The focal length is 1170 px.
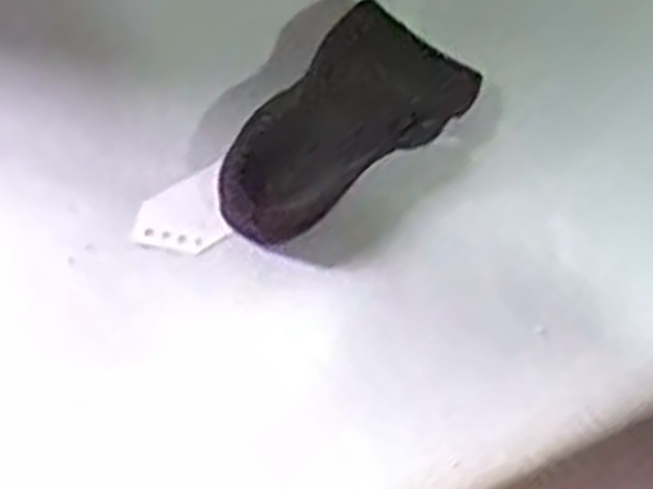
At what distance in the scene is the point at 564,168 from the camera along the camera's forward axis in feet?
2.693

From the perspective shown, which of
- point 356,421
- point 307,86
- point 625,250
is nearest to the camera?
point 356,421

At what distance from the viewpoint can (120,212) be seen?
42.1 centimetres

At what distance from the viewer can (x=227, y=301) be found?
40.2 cm

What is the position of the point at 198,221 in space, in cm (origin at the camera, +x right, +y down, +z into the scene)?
(-4.5, -0.8, 41.4)

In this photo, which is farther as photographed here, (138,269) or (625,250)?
(625,250)

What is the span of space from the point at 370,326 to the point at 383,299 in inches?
0.45

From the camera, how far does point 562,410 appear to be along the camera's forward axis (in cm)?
38.5

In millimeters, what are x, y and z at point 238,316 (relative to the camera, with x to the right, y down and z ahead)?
(-30, 25, 399)

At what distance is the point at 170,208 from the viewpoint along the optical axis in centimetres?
41.9

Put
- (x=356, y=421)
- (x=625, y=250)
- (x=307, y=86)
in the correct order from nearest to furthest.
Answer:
(x=356, y=421), (x=307, y=86), (x=625, y=250)

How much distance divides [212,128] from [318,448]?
13.0 cm

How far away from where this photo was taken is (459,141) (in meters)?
0.449

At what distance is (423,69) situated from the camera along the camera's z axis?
17.78 inches

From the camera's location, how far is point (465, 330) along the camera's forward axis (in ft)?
1.309

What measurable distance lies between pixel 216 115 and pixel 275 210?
0.056m

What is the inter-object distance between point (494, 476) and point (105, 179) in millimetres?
177

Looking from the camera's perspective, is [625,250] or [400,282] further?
[625,250]

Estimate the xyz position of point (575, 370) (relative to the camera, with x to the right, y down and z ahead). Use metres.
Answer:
(0.083, 0.042, 0.395)

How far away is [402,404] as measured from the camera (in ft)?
1.267

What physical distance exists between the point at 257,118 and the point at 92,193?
68 mm

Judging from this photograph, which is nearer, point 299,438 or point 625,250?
point 299,438

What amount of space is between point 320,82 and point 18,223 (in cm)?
12.2
